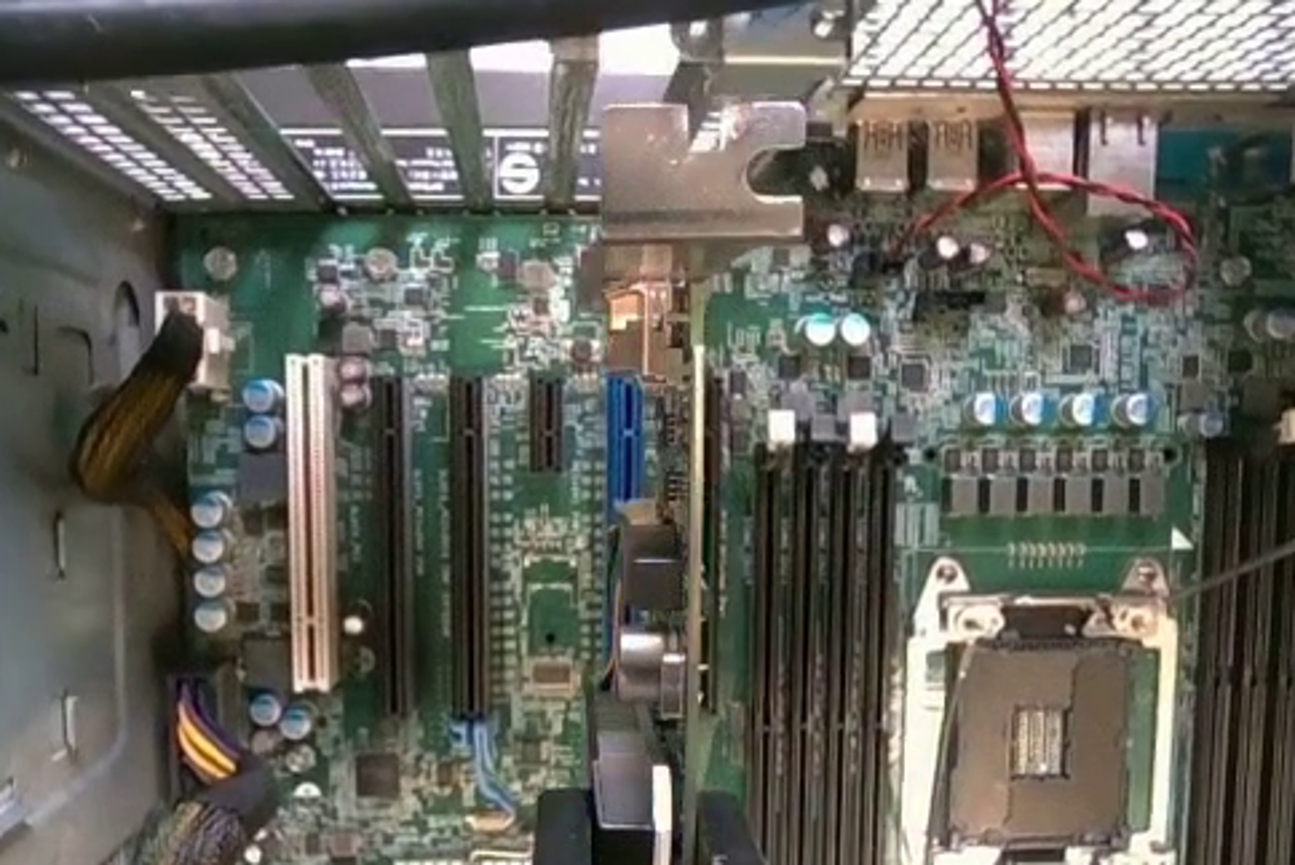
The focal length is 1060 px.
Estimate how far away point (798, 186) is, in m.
0.27
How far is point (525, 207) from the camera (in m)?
0.27
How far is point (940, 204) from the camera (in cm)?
27.5
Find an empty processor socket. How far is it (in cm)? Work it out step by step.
Position in the image: (1031, 716)
Opposite edges: (1037, 846), (1044, 642)
Size in pixels = √((1044 - 1037)² + (846 - 642)²) = 204 px
Real size ≈ 5.7 cm
Depth = focal length · real size / size in pixels = 1060 · 5.7 / 204 = 29.6 cm
